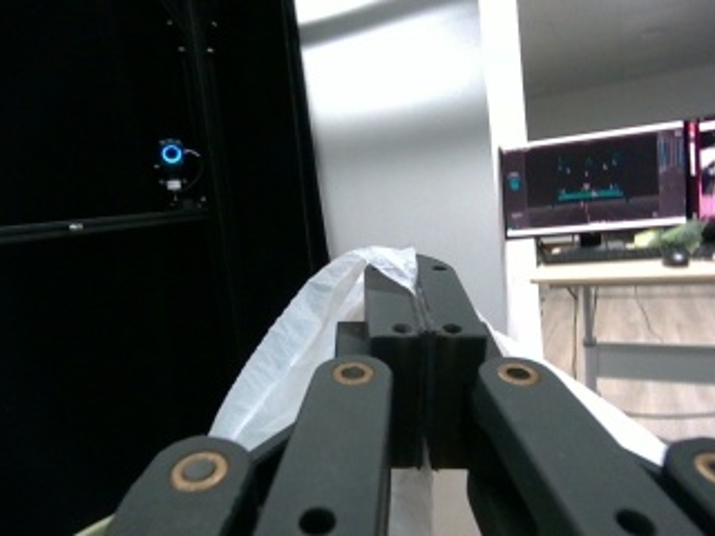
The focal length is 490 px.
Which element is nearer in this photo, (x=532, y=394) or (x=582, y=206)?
(x=532, y=394)

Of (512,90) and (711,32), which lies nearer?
(512,90)

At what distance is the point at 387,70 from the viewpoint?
1.820m

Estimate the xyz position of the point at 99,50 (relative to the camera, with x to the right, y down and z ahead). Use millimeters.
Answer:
(-734, -621, 1383)

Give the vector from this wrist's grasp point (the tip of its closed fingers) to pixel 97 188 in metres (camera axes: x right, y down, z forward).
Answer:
(-0.732, -0.227, 1.239)

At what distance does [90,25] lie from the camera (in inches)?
53.81

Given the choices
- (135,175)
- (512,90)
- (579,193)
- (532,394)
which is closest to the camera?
(532,394)

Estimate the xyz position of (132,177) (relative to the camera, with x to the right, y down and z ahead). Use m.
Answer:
(-0.670, -0.271, 1.455)

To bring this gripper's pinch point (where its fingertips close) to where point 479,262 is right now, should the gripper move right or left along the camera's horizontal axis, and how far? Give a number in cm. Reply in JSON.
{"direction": "right", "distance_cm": 45.2}

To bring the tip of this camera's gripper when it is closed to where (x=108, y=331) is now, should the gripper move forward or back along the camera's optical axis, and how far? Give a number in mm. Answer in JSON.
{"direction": "forward", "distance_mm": 1247}

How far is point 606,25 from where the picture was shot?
366.8 cm

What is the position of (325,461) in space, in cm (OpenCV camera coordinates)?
(-0.4, 2.2, 5.5)

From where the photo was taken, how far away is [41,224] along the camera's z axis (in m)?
1.181

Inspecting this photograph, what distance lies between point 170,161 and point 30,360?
2.286 feet

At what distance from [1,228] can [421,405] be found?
1.317 m

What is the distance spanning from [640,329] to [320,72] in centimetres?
242.6

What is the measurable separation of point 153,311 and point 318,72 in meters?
1.112

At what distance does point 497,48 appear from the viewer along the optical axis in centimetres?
182.3

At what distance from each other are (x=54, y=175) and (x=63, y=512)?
87.6 centimetres

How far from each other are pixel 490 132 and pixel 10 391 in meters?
1.622

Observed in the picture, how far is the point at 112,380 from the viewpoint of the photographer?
137.5 centimetres

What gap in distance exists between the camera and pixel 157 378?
1.493 metres

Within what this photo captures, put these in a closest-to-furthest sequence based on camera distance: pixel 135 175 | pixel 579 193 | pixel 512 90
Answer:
1. pixel 135 175
2. pixel 579 193
3. pixel 512 90

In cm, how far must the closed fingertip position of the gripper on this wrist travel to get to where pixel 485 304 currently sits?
182.0

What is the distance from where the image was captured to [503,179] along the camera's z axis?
180.4 cm

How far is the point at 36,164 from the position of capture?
4.011 feet

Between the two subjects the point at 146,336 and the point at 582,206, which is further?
the point at 582,206
